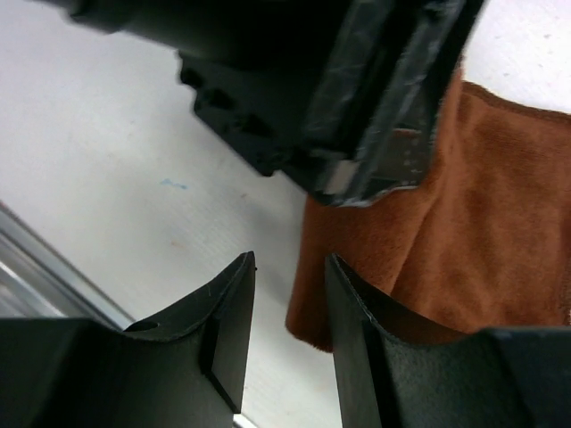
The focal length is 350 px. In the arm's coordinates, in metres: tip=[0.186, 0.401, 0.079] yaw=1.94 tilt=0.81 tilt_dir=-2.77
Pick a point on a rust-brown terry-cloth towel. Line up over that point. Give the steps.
Rust-brown terry-cloth towel: at (468, 249)
Where the gripper would land: (290, 240)
Offset right in the image: about 0.105 m
Offset up in the image: about -0.003 m
Image right, in the arm's axes = (cos(yaw), sin(yaw)) = (cos(1.94), sin(1.94)) = (-0.361, 0.933)
Image up, in the arm's axes = (-sin(yaw), cos(yaw)) = (-0.933, -0.361)
Move = offset right * image right + offset up * image up = 0.105 * (-0.361, 0.933) + (-0.003) * (-0.933, -0.361) = (-0.035, 0.099) m
Target = tip + move = (0.186, 0.401) + (-0.035, 0.099) = (0.151, 0.500) m
Length of the move = sqrt((-0.035)^2 + 0.099^2) = 0.105 m
Lined up to begin with (within 0.02 m)? 0.105 >= 0.02, so no
